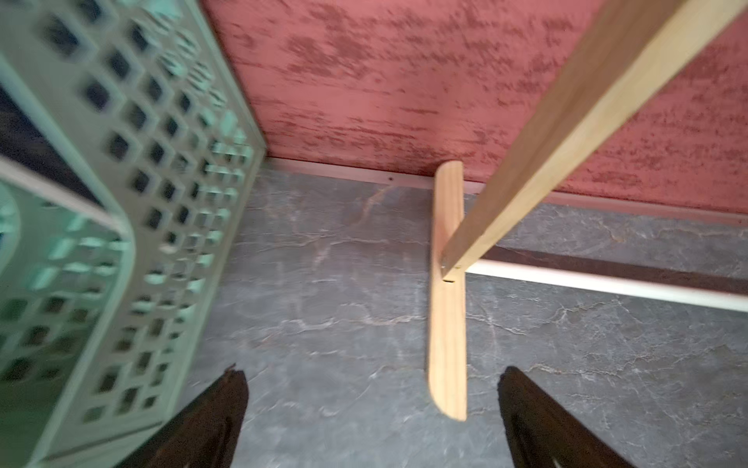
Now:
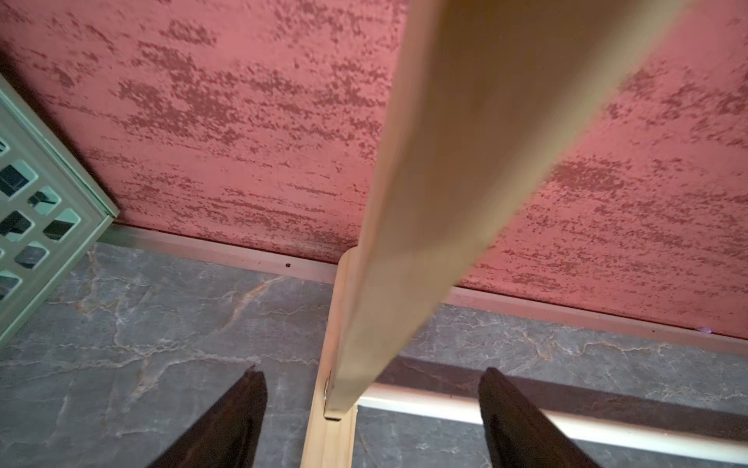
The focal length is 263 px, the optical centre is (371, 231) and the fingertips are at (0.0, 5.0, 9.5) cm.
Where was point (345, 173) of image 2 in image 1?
[450, 92]
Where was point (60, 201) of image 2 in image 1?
[245, 138]
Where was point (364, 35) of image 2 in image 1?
out of view
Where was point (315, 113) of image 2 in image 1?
[436, 41]
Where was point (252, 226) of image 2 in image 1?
[363, 148]
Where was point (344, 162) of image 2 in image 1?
[451, 82]
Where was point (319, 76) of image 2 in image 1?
[446, 9]
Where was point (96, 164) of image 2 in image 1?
[257, 108]
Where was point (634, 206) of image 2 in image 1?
[736, 91]
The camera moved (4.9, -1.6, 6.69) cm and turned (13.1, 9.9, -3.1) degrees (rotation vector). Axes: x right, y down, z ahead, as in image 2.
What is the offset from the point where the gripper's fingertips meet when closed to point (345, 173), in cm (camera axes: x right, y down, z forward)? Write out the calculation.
Match in image 1: (450, 92)
Lens distortion: small
Corrected for the turn = (450, 92) rotated by (-13.1, -9.9, 3.1) degrees = (403, 168)
Disparity in x = 403 - 345 = 58 px
Pixels from centre = 403 - 371 = 32 px
Depth = (focal length * move right - pixels from centre * move ahead) / disparity = (263 * 4.9 - 32 * 6.69) / 58 = (1288.7 - 214.08) / 58 = 1074.62 / 58 = 18.5 cm
Right of the camera ~ -1.8 cm
Down from the camera ~ -3.9 cm
From the fingertips = (right, down, depth) - fingertips = (-1.8, -3.9, 18.5) - (0.0, 5.0, 9.5) = (-1.8, -8.9, 9.0) cm
Between the fingers? no
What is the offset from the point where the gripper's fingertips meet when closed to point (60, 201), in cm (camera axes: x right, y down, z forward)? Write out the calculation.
Match in image 1: (245, 138)
Lens distortion: small
Corrected for the turn = (245, 138) rotated by (-13.1, -9.9, 3.1) degrees = (197, 188)
Disparity in x = 197 - 60 = 137 px
Pixels from centre = 197 - 371 = -174 px
Depth = (focal length * move right - pixels from centre * move ahead) / disparity = (263 * 4.9 - (-174) * 6.69) / 137 = (1288.7 - (-1164.06)) / 137 = 2452.76 / 137 = 17.9 cm
Right of the camera = (x - centre x) * depth / focal length = (60 - 371) * 17.9 / 263 = -21.2 cm
Down from the camera = (y - centre y) * depth / focal length = (201 - 231) * 17.9 / 263 = -2.0 cm
From the fingertips = (right, down, depth) - fingertips = (-21.2, -2.0, 17.9) - (0.0, 5.0, 9.5) = (-21.2, -7.0, 8.4) cm
Between the fingers? no
